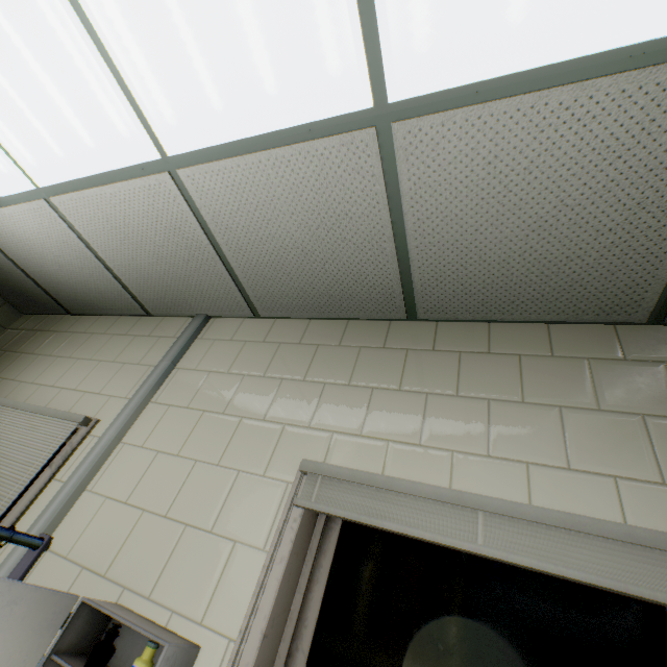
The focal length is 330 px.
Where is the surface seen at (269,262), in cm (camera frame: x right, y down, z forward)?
(-34, -38, 179)

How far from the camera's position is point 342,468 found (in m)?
1.28

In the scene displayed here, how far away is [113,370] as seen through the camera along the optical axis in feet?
7.40

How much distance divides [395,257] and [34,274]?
2868 millimetres

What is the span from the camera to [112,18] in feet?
3.78

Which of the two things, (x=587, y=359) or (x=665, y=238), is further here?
(x=587, y=359)

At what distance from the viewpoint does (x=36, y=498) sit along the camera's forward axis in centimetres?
167

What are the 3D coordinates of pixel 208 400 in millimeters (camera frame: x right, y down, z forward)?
(-681, 367, 1822)

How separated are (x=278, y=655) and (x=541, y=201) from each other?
1770 millimetres

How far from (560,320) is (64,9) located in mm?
2292

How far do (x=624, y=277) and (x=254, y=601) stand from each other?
1771 mm

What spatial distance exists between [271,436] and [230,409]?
317mm

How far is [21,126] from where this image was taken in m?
1.61

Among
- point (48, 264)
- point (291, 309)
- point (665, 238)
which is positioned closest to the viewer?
point (665, 238)

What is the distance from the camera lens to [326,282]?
1779 mm

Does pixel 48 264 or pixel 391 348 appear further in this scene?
pixel 48 264

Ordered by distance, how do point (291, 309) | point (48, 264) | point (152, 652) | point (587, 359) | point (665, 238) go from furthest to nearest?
1. point (48, 264)
2. point (291, 309)
3. point (587, 359)
4. point (665, 238)
5. point (152, 652)

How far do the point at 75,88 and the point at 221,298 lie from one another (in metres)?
1.16

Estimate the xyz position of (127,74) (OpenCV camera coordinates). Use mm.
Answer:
(-790, -993, 1279)

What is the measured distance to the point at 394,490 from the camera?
3.86 feet

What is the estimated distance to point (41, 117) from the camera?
5.04ft

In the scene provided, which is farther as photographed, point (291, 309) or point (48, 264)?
point (48, 264)

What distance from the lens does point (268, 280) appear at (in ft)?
6.23
